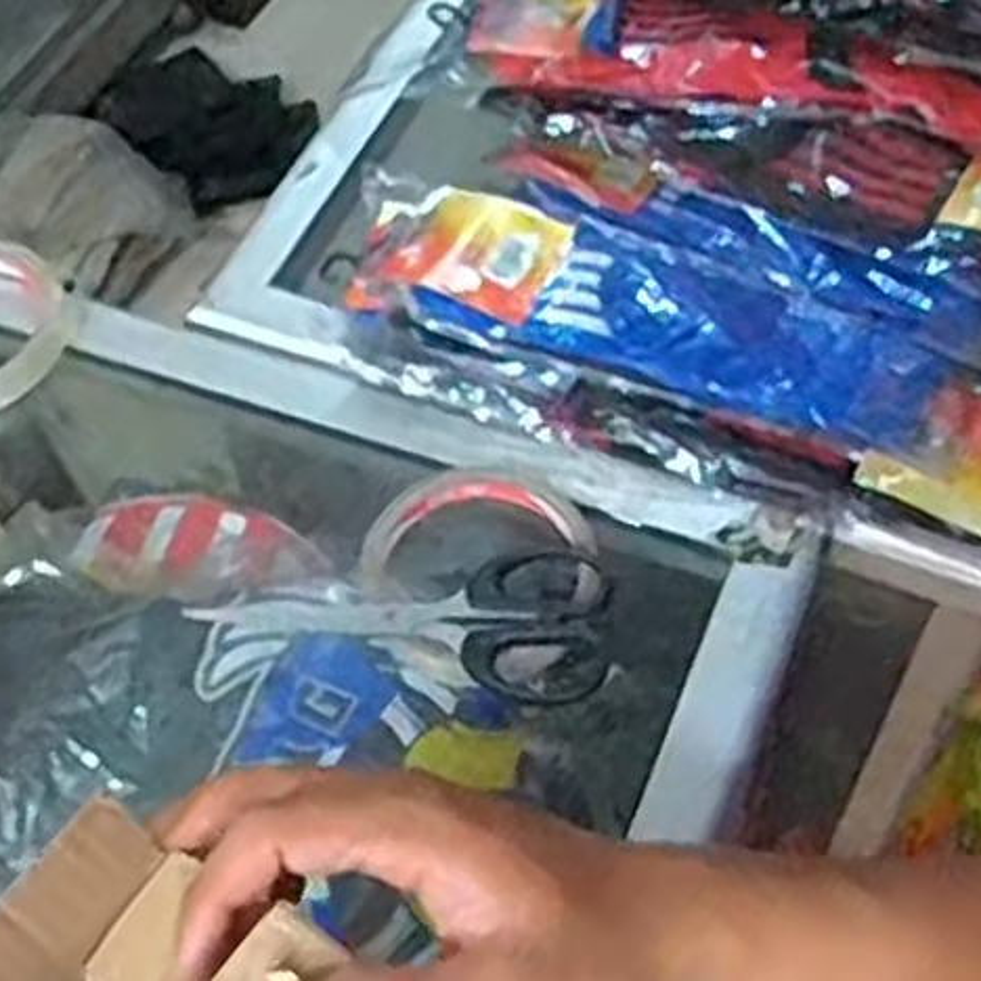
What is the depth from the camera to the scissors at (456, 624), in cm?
51.4
